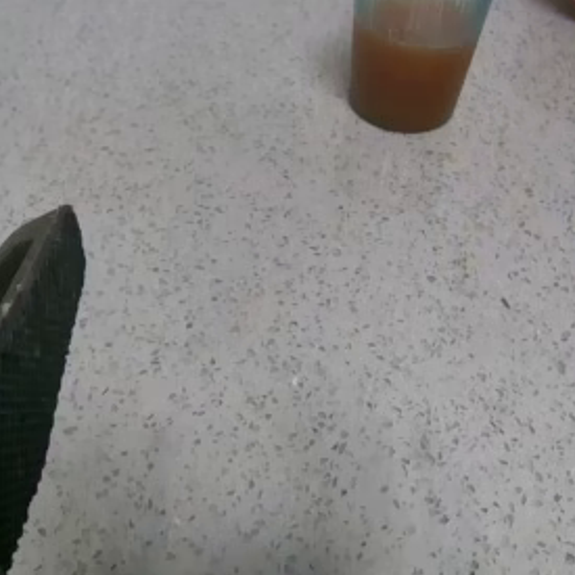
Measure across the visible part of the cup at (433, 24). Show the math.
Physical size ≈ 7.5 cm
Edges: (353, 16), (482, 29)
Size in the image = √((482 − 353)² + (29 − 16)²) = 130 px
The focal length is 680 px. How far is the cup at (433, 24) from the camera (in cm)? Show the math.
Depth = focal length × physical size ÷ size in the image = 680 × 7.5 ÷ 130 = 39.2 cm
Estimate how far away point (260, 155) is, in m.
0.41
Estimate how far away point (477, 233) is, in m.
0.37
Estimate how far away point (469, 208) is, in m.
0.39
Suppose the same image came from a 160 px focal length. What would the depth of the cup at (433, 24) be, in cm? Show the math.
Depth = focal length × physical size ÷ size in the image = 160 × 7.5 ÷ 130 = 9.2 cm
